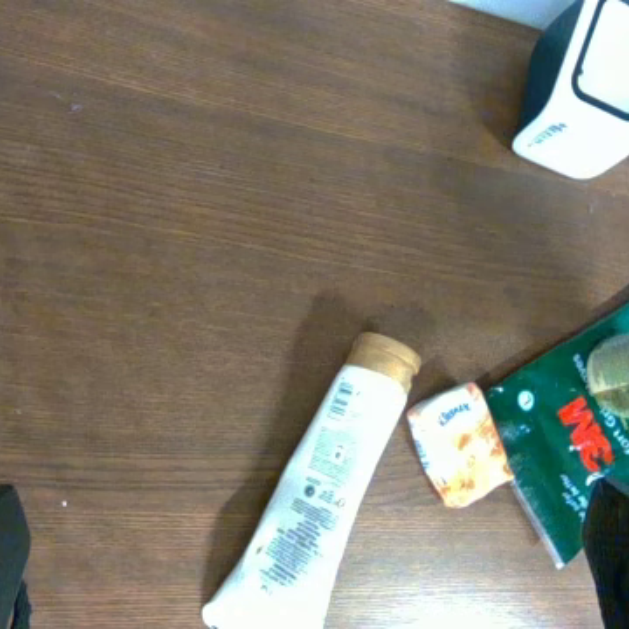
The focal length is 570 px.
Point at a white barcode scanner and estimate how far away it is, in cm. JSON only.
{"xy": [596, 63], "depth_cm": 43.2}
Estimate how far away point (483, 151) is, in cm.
47.7
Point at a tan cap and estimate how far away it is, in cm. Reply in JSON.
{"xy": [383, 355], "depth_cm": 37.0}
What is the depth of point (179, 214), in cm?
38.7
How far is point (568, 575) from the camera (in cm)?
43.9
